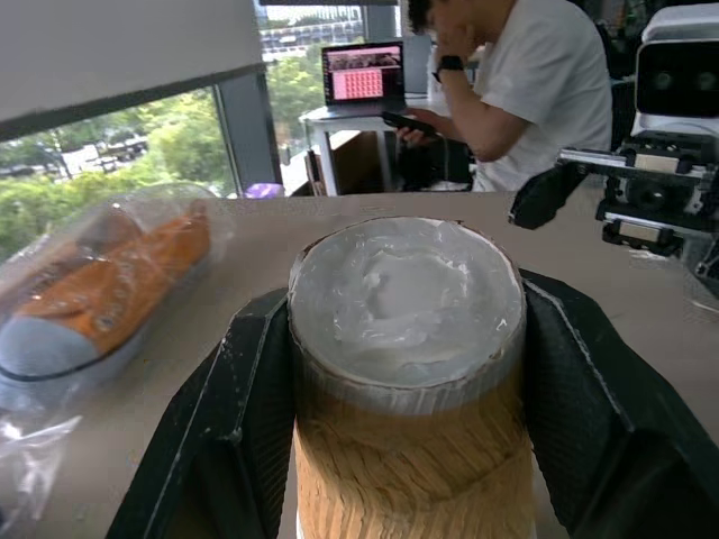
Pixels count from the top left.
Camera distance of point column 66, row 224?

roughly 17.9 inches

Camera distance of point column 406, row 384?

roughly 2.8 inches

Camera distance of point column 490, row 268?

roughly 3.5 inches

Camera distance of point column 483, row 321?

roughly 3.1 inches

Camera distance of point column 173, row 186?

roughly 20.3 inches

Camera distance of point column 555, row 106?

roughly 35.8 inches

